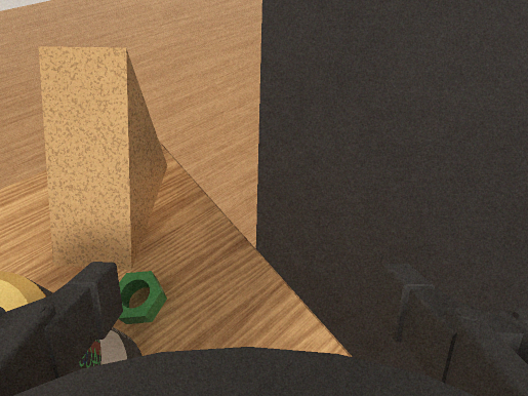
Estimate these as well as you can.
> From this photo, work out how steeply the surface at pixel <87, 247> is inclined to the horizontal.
roughly 45 deg
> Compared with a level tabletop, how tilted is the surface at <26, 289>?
roughly 44 deg
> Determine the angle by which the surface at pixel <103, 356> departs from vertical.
roughly 0 deg
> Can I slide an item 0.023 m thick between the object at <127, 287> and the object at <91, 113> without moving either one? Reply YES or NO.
NO
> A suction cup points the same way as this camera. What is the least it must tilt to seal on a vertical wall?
roughly 52 deg
